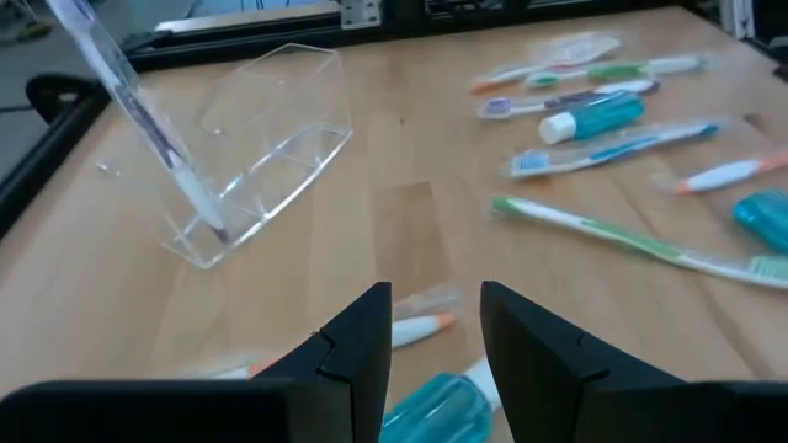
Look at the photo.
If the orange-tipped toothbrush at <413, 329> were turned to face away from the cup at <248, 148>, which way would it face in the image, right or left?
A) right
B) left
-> A
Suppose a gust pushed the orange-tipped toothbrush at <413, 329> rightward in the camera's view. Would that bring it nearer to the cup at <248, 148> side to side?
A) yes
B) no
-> B
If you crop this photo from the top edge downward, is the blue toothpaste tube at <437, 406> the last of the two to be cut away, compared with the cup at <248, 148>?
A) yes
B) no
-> A
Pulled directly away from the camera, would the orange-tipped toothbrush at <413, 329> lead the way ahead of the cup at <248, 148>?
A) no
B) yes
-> A
